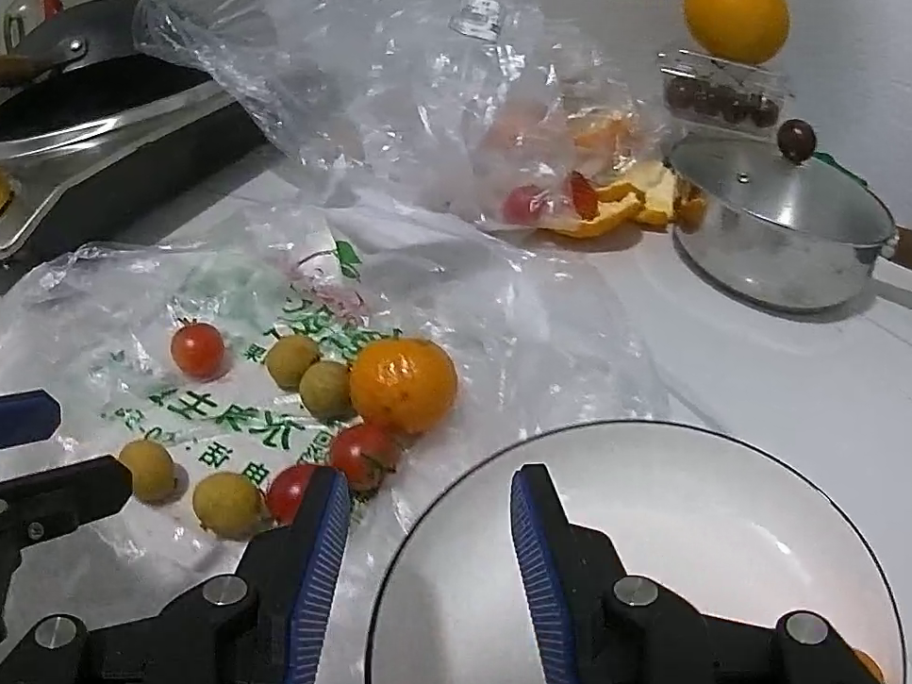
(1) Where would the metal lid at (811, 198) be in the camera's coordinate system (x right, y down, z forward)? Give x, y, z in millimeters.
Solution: (271, -92, 340)
